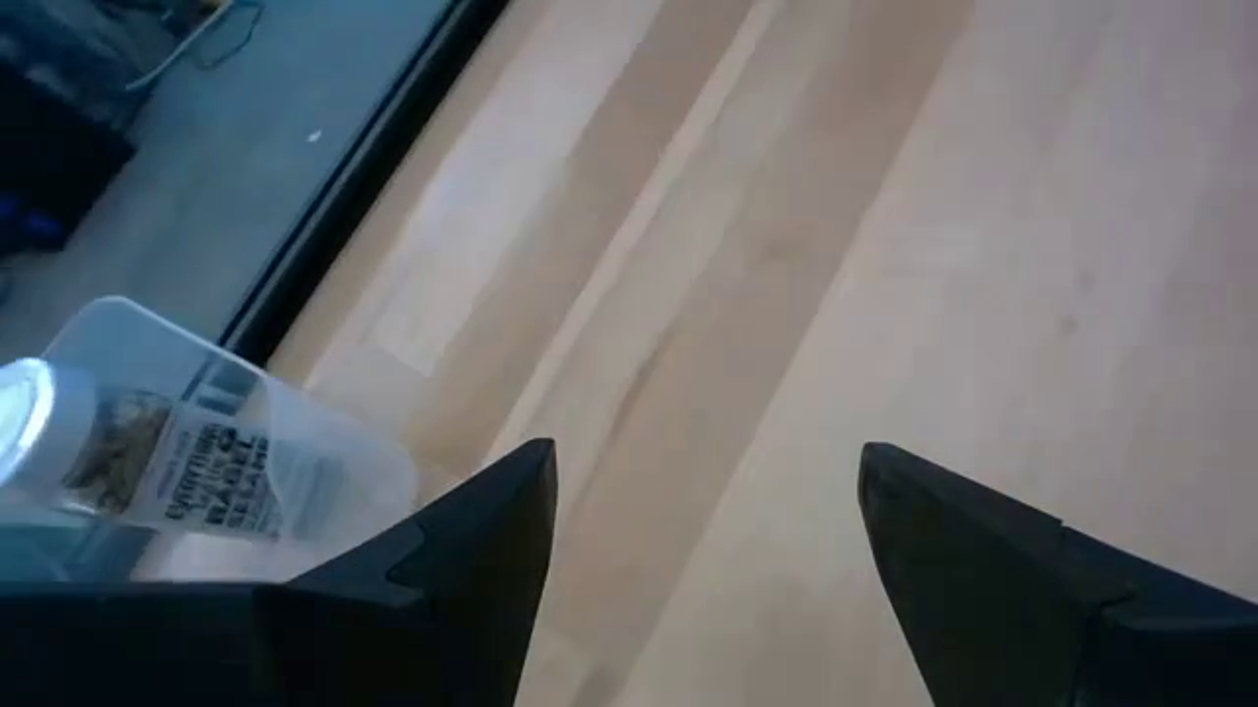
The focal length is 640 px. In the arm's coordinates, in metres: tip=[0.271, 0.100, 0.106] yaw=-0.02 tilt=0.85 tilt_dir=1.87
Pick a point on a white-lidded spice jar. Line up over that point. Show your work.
White-lidded spice jar: pixel (132, 458)
Going straight down, the gripper lands at: (786, 561)
Gap right in the picture ≈ -0.193 m
Gap up in the picture ≈ 0.029 m
Picture right, in the arm's axes = (cos(yaw), sin(yaw)) = (cos(-0.02), sin(-0.02)) = (1.000, -0.020)
Picture up, in the arm's axes = (-sin(yaw), cos(yaw)) = (0.020, 1.000)
Move = gap right · picture right + gap up · picture up = -0.193 · (1.000, -0.020) + 0.029 · (0.020, 1.000) = (-0.192, 0.033) m
Goal = tip + move = (0.271, 0.100) + (-0.192, 0.033) = (0.079, 0.133) m
Length of the move = √((-0.192)² + 0.033²) = 0.195 m
Lined up to begin with (within 0.02 m)? 0.195 ≥ 0.02, so no
